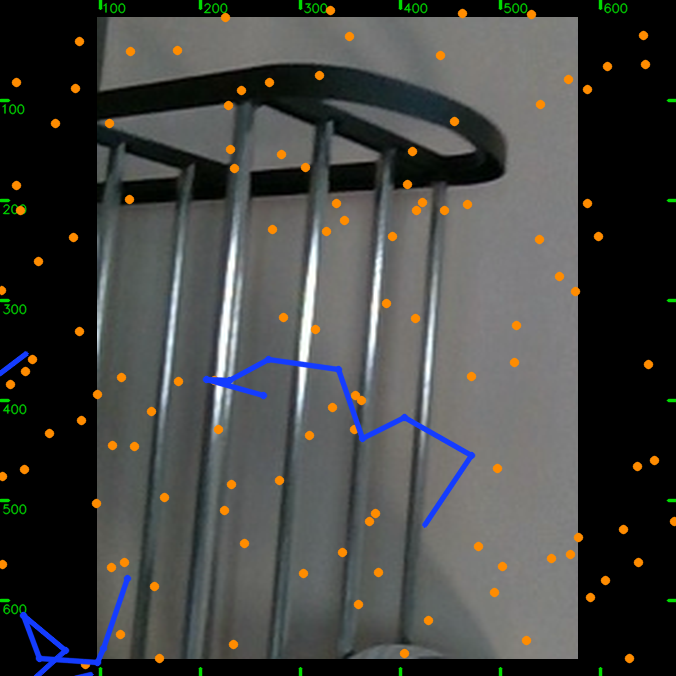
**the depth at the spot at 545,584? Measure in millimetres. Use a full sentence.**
From the viewpoint of this photo, the spot at 545,584 is 526 mm away.

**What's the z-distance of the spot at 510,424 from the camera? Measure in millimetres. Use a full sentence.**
From the look of it, the spot at 510,424 is 545 mm from the camera.

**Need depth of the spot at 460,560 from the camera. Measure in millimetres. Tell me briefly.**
The scene depth at the spot at 460,560 is 555 mm.

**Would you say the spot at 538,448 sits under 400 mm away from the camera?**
no

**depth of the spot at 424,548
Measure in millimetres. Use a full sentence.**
The spot at 424,548 has a depth from the camera of 567 mm.

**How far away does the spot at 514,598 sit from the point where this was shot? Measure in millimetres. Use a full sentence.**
The estimated depth of the spot at 514,598 from the camera is 536 mm.

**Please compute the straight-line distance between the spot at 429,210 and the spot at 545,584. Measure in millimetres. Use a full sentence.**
Taking depth into account, the spot at 429,210 and the spot at 545,584 are 230 mm apart.

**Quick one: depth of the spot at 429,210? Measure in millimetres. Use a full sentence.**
The camera is separated from the spot at 429,210 by 582 mm.

